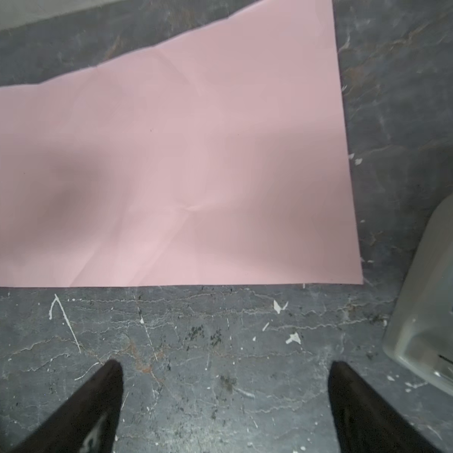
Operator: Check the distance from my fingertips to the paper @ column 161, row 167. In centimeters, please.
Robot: 21.6 centimetres
